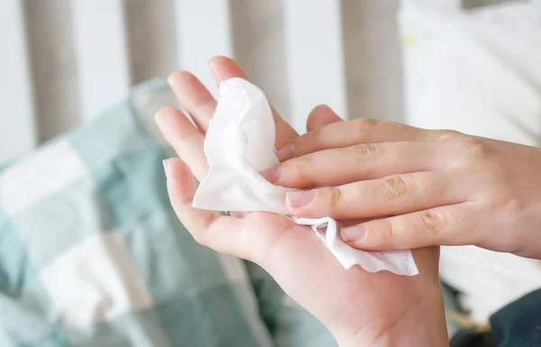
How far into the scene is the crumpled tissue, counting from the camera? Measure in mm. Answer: 448
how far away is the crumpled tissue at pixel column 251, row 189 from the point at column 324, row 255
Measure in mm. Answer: 51
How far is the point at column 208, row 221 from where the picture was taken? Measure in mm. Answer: 455
